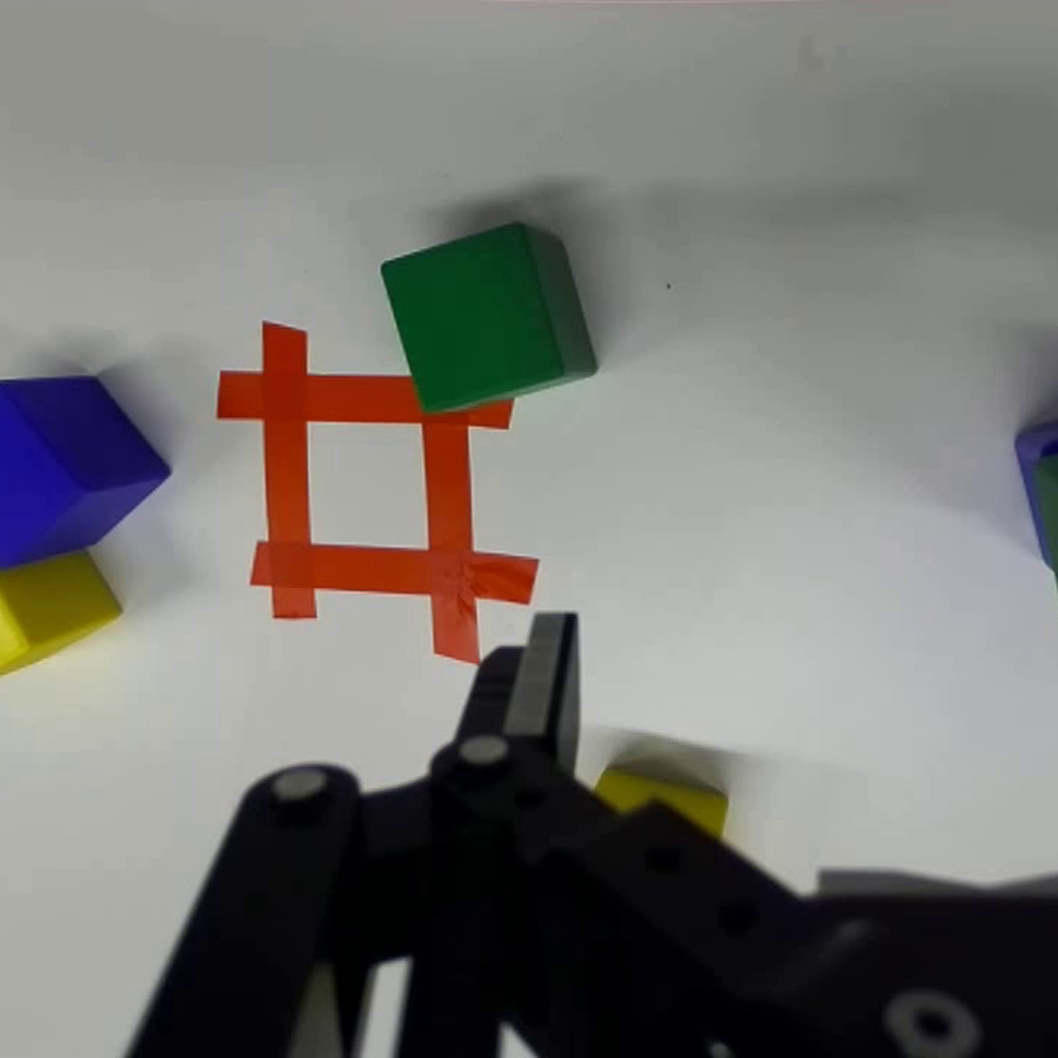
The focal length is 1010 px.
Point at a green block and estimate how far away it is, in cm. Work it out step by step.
Location: (481, 291)
Endpoints: (466, 237), (511, 396)
Size in pixels = √((511 - 466)² + (396 - 237)²) = 165 px
Physical size ≈ 5.0 cm
Distance from the camera = focal length × physical size / size in pixels = 1010 × 5.0 / 165 = 30.6 cm
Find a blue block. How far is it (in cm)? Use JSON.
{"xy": [43, 465], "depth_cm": 35.0}
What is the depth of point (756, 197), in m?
0.344
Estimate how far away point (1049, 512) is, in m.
0.289
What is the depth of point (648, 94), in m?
0.344
